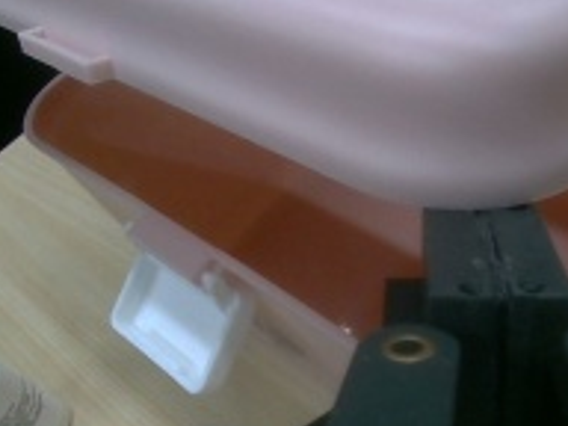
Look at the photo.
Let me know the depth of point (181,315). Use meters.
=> I'd estimate 0.205 meters.
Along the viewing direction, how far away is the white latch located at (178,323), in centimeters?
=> Roughly 20.5 centimeters.
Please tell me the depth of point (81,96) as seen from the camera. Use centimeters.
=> It's roughly 27.2 centimeters from the lens.
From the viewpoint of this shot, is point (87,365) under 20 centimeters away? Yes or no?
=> No
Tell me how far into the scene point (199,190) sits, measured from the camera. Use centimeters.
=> I'd say 32.9 centimeters.
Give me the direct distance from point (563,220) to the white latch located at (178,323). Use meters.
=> About 0.181 meters.
